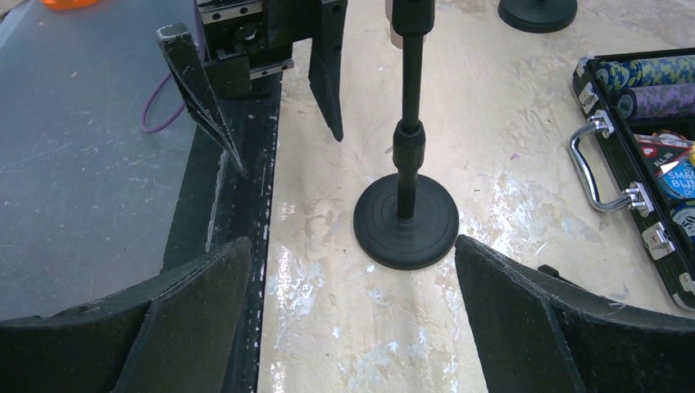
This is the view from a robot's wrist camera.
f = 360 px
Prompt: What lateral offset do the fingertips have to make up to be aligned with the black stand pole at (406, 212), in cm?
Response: right: 5.4

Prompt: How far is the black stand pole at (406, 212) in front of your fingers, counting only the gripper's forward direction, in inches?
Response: 5.9

